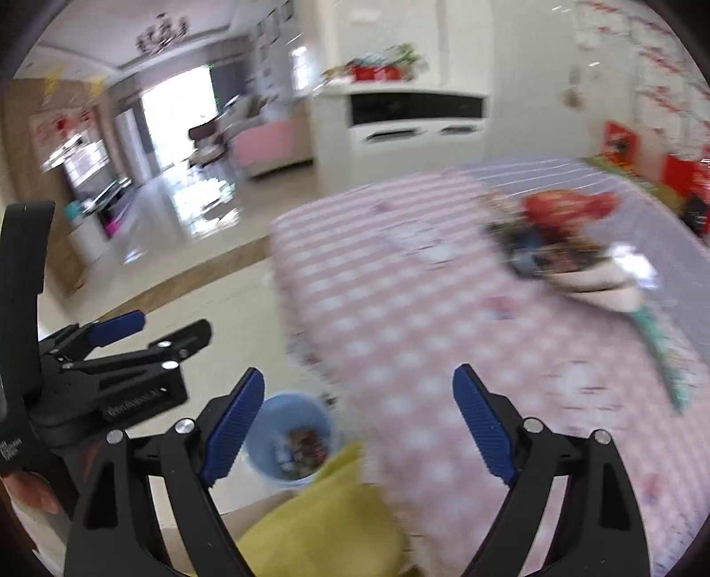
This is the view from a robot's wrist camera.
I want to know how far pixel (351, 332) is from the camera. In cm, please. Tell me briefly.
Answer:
Relative to the camera, pixel (351, 332) sits at a depth of 19.5 cm.
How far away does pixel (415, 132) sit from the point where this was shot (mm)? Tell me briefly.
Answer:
The camera is separated from pixel (415, 132) by 1052 mm.
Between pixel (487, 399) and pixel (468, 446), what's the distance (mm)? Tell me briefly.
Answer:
The distance from pixel (487, 399) to pixel (468, 446) is 72 mm.
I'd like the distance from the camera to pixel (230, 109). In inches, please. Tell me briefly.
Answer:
Looking through the camera, pixel (230, 109) is about 144.0 in away.
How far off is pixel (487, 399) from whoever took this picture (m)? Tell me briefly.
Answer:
The distance from the camera to pixel (487, 399) is 0.082 m.
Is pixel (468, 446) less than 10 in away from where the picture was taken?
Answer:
Yes
